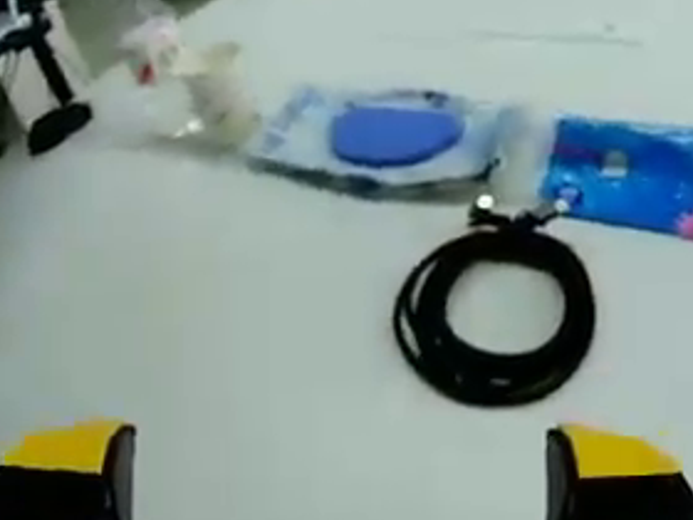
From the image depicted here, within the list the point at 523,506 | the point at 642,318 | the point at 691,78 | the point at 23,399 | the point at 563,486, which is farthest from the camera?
the point at 691,78

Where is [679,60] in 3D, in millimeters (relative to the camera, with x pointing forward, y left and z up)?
(397, -319, 175)

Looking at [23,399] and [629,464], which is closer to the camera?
[629,464]

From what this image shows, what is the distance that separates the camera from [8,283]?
0.393 meters

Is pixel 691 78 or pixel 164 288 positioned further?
pixel 691 78

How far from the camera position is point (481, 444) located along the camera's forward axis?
225 millimetres

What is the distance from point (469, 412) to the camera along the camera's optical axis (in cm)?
23.8

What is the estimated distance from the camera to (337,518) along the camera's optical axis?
21.5cm

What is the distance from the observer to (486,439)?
0.741ft

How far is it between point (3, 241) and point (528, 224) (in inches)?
18.57

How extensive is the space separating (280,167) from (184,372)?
19.5cm

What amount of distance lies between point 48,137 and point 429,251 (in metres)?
0.508

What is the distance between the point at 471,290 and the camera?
288 millimetres

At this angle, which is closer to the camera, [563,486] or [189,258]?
[563,486]

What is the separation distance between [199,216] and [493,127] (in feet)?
0.767

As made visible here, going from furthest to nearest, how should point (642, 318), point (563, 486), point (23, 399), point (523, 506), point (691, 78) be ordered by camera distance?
point (691, 78), point (23, 399), point (642, 318), point (523, 506), point (563, 486)

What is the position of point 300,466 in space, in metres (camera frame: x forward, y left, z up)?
(0.237, 0.021, -0.100)

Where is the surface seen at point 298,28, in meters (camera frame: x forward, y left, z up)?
(0.644, 0.063, 0.305)

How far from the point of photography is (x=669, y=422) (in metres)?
0.202

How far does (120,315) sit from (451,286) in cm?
21.9

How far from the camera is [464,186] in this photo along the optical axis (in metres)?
0.346

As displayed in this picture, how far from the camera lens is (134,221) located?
16.13 inches

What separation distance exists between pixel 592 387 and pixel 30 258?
44.3cm
